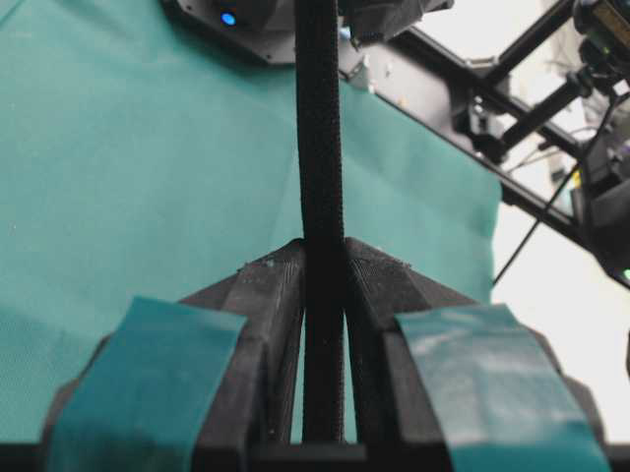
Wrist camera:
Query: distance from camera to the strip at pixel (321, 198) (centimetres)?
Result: 14.9
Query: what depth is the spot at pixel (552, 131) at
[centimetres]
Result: 100.1
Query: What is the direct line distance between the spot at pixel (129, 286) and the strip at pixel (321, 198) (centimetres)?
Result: 28.3
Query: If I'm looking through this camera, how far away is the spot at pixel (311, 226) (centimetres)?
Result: 15.1
